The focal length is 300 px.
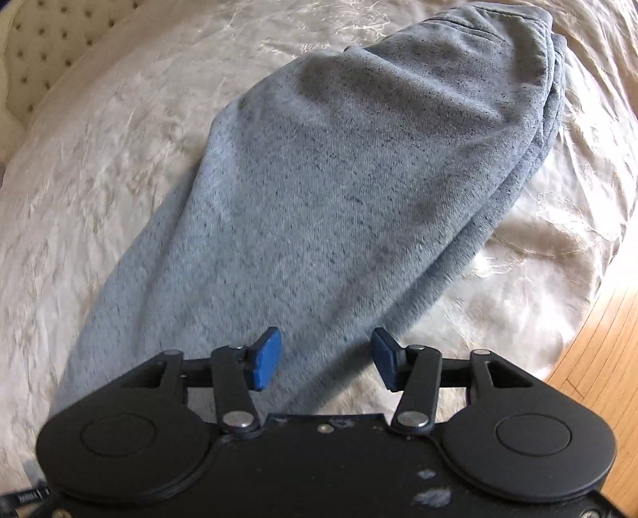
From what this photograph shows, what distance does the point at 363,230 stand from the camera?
0.152 metres

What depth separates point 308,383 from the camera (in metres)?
0.134

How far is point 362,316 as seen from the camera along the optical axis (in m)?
0.134

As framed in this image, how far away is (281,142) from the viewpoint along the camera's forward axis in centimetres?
18.9

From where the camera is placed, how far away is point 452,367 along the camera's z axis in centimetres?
8.5

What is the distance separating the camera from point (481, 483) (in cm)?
3.6

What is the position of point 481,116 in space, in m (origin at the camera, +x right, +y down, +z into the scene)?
(0.099, -0.097, 0.150)

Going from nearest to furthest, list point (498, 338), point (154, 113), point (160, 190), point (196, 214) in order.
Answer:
1. point (498, 338)
2. point (196, 214)
3. point (160, 190)
4. point (154, 113)

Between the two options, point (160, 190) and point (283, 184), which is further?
point (160, 190)

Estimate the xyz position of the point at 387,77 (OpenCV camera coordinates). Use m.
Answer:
(0.044, -0.135, 0.174)

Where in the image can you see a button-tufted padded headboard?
(36, 44)

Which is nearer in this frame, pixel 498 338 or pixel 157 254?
pixel 498 338

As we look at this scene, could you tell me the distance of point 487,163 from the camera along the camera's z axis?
0.448 feet

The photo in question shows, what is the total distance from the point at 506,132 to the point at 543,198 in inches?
2.41

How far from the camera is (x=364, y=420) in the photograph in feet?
0.193

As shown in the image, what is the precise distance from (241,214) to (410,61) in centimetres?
18.3

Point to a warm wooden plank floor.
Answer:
(597,358)

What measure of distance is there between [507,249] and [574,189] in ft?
0.287

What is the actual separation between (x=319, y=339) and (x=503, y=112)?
18.4 cm
